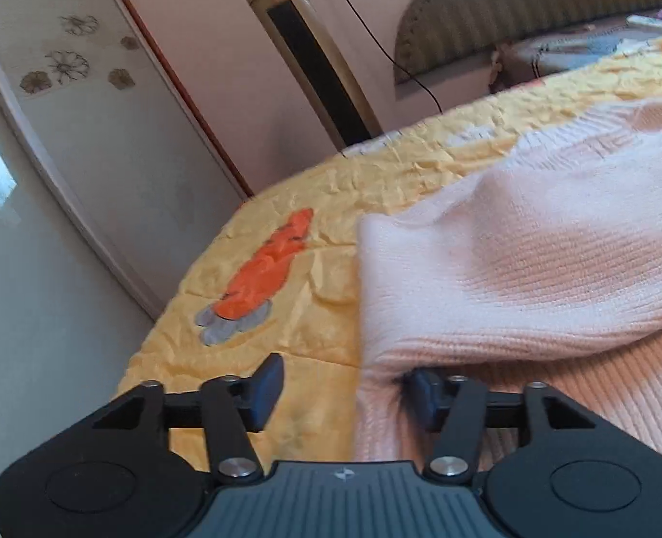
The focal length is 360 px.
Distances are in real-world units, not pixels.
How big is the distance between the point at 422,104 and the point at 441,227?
1.126m

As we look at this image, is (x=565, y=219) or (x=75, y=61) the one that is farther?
(x=75, y=61)

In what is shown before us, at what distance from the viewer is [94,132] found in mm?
740

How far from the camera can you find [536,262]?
153 mm

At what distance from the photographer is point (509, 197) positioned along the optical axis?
0.186 meters

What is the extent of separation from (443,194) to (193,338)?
0.254 m

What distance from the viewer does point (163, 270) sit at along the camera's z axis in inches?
33.41

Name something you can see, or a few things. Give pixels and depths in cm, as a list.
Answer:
- yellow quilt [299, 320]: 26.1 cm
- pale pink knitted sweater [540, 253]: 15.4 cm

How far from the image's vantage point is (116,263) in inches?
27.60

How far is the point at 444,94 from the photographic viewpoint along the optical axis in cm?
113.3

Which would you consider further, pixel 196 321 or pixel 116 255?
pixel 116 255

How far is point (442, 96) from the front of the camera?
3.726 feet

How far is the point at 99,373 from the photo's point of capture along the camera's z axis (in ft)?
1.953

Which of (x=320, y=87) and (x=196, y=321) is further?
(x=320, y=87)

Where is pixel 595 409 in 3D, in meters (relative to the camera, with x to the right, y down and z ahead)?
(0.099, 0.053, 0.102)

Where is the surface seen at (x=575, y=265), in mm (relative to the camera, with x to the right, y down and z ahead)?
(113, -2, 140)

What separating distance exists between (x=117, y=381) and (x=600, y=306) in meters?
0.784

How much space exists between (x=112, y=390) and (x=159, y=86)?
102.8cm
